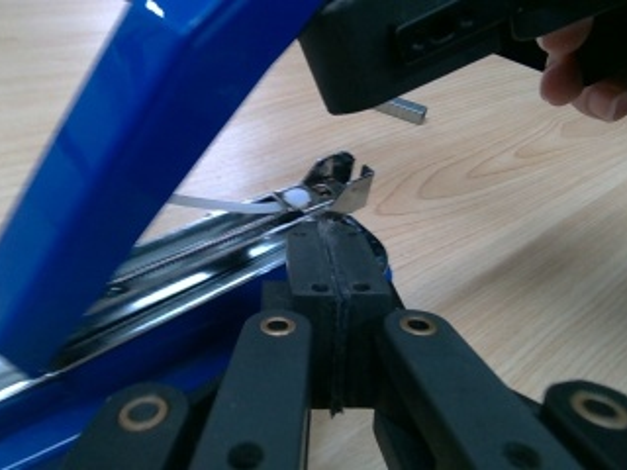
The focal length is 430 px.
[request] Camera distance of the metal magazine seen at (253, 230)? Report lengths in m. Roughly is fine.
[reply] 0.10
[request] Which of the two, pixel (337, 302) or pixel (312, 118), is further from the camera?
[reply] pixel (312, 118)
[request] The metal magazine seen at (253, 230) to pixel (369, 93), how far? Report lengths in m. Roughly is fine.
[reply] 0.04
